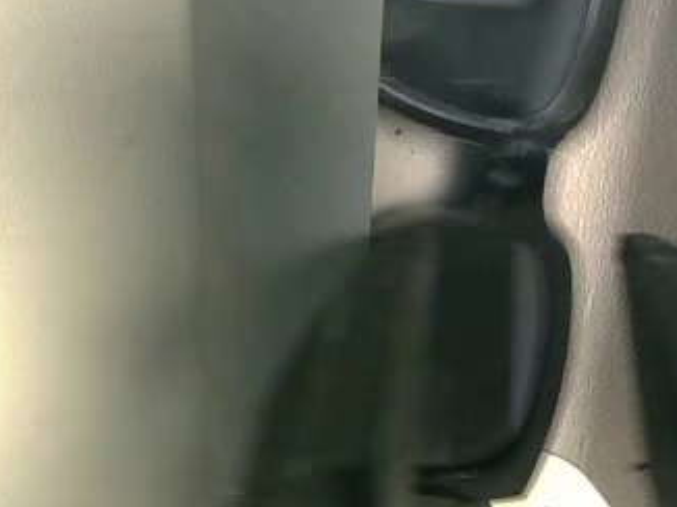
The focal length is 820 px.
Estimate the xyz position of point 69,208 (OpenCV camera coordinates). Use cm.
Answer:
(-4.3, -0.7, 13.8)

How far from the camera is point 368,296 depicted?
0.111m

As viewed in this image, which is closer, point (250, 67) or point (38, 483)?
point (250, 67)

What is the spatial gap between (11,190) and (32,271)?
15mm

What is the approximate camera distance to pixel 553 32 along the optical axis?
0.413 ft

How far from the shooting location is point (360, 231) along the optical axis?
0.416 ft

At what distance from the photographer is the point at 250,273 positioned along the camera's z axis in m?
0.134

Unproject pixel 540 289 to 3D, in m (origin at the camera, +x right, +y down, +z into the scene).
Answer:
(0.036, 0.006, 0.143)

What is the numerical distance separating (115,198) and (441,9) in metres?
0.062

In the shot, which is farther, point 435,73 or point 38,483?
point 38,483

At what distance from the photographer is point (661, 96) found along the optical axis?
14.2 centimetres

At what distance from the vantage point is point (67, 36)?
0.413ft

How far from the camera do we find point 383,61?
0.414ft

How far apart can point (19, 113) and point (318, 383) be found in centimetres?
6.7

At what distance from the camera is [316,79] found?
118 mm

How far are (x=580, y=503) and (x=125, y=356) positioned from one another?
13.0 cm

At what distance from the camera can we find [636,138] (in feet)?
0.473

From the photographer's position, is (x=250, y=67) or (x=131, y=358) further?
(x=131, y=358)

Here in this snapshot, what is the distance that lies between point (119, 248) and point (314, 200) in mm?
39

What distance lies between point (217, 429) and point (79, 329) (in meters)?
0.031

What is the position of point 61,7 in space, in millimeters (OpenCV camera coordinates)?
(-41, -37, 124)
